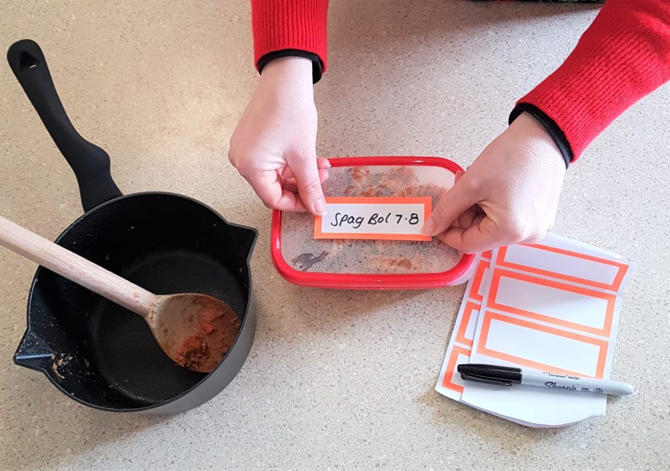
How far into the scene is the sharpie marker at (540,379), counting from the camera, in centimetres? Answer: I'd say 52.0 centimetres.
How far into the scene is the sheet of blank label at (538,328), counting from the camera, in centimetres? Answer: I'd say 54.4 centimetres.
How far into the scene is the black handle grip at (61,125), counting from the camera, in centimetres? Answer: I'd say 50.2 centimetres.
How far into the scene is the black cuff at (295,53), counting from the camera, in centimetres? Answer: I'd say 49.7 centimetres.
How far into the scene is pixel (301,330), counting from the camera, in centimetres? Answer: I'd say 55.8 centimetres.
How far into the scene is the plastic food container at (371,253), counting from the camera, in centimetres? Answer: I'd say 53.2 centimetres.
